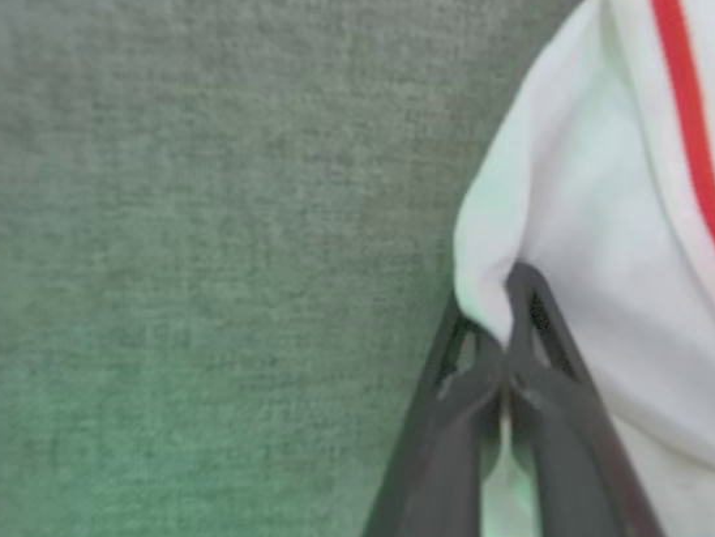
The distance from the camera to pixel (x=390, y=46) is 8.1 centimeters.
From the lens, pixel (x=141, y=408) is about 9.7 centimeters away.
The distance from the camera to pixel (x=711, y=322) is 8.7 centimeters.
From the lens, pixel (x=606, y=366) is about 9.1 centimeters away.
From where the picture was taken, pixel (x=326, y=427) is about 9.7 centimeters away.
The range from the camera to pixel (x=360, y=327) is 9.2 centimeters.
